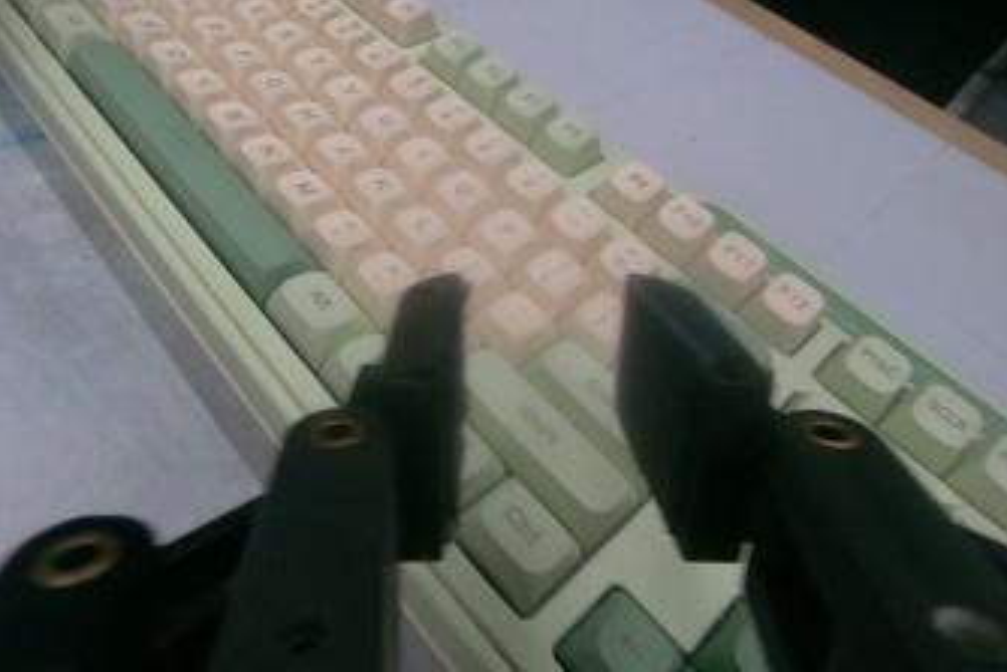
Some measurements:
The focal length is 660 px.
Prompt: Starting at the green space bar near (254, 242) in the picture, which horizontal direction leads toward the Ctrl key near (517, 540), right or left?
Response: right

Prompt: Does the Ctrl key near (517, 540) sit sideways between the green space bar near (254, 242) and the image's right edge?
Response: yes

